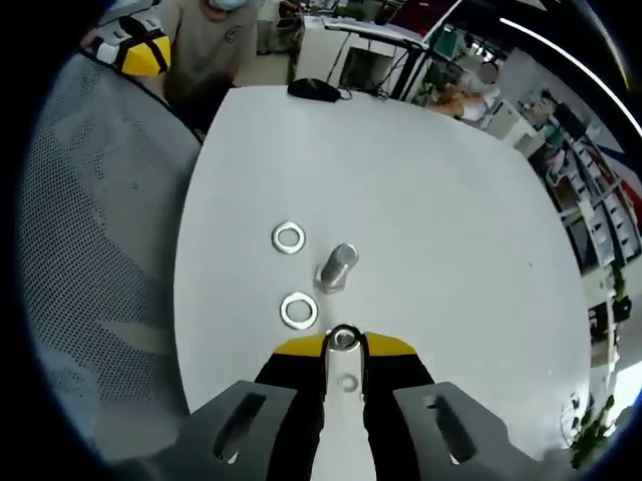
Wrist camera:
> So how far away from us is the computer mouse in this picture?
A) 0.101 metres B) 0.233 metres C) 0.153 metres D) 0.354 metres
D) 0.354 metres
> To pick up the small metal washer near (297,296), how wide is it across?
A) 0.023 metres B) 0.015 metres C) 0.036 metres D) 0.010 metres
C) 0.036 metres
> Give me the range from the camera to the small metal washer near (297,296).
A) 0.334 metres B) 0.569 metres C) 0.115 metres D) 0.196 metres
D) 0.196 metres
